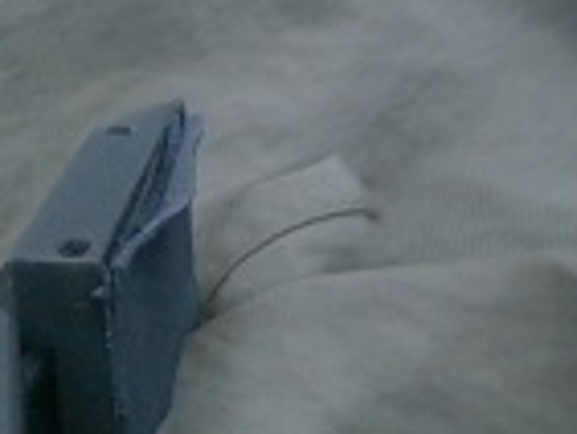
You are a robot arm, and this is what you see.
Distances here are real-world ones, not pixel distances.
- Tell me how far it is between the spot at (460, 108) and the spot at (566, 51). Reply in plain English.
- The Euclidean distance from the spot at (460, 108) to the spot at (566, 51) measures 3.2 centimetres.
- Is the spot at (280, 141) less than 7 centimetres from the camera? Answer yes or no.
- no
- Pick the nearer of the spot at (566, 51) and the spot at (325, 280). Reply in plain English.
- Comparing the spot at (566, 51) with the spot at (325, 280), the nearer to the camera is the spot at (325, 280).
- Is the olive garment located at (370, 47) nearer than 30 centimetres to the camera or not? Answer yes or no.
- yes
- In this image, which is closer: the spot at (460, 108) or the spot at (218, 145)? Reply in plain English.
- Measured from the camera, the closer of the spot at (460, 108) and the spot at (218, 145) is the spot at (218, 145).
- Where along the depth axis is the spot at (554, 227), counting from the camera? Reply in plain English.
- Measured from the camera, the spot at (554, 227) is 13.4 centimetres away.
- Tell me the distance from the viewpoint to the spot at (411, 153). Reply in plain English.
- From the lens, the spot at (411, 153) is about 13.8 centimetres away.
